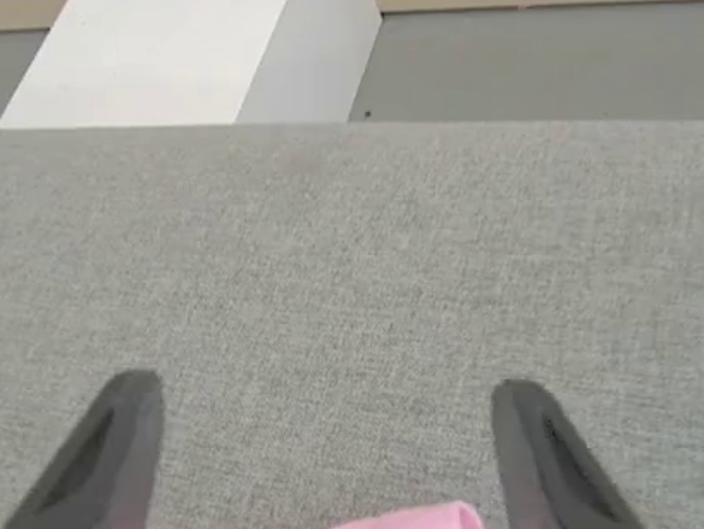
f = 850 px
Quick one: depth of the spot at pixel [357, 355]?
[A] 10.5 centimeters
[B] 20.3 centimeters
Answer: B
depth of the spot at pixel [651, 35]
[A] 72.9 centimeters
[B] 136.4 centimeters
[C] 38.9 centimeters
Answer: A
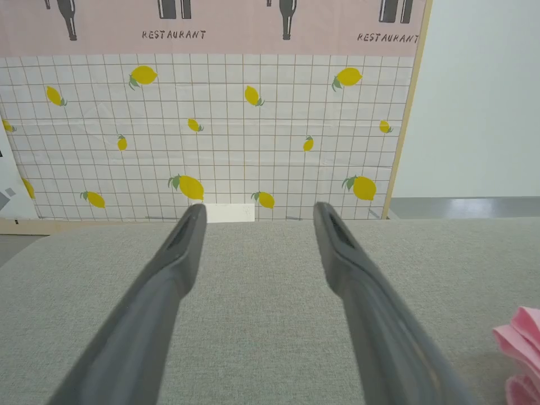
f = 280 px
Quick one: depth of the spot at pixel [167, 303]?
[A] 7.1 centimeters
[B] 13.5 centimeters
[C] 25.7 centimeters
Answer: A
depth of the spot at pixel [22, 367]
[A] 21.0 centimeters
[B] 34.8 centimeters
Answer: A
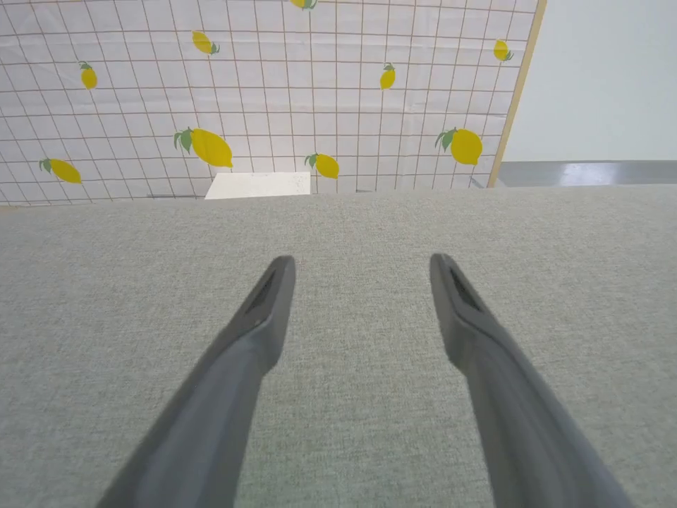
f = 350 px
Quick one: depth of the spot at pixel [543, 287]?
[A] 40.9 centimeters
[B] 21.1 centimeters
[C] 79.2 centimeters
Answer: B
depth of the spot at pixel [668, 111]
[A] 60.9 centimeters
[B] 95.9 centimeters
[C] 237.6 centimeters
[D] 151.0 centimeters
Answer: B
